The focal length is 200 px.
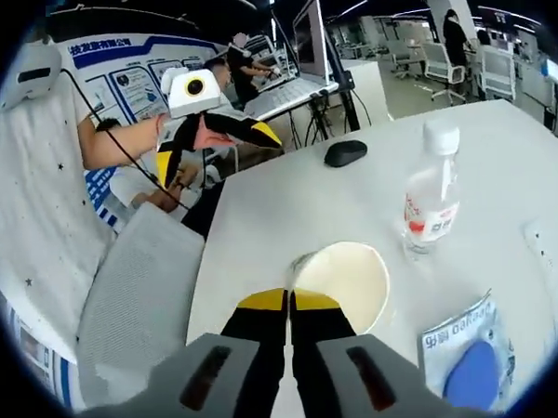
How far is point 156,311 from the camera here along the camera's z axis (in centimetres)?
25.3

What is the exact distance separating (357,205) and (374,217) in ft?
0.131

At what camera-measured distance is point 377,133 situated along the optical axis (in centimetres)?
43.5

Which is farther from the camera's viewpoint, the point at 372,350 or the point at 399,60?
the point at 399,60

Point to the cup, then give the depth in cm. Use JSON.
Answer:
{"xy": [341, 279], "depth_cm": 11.0}

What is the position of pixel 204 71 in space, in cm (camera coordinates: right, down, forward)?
(-11.2, -19.9, 22.0)

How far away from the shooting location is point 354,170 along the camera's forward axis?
372mm

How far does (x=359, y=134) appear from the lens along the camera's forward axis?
0.461 m

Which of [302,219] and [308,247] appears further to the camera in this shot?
[302,219]

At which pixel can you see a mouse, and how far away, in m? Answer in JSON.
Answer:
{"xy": [345, 152], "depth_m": 0.386}

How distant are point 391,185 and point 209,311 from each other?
37.7 cm

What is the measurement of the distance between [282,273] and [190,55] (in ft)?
14.243

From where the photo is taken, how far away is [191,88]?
0.222 meters

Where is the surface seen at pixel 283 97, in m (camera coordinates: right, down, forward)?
(0.010, -0.295, 0.457)

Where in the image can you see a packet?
(465,346)

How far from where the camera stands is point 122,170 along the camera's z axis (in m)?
0.766

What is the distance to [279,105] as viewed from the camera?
40.7 cm

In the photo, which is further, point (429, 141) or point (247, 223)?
point (247, 223)

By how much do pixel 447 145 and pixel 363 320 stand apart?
5.31 inches

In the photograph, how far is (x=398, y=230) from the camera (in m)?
0.244
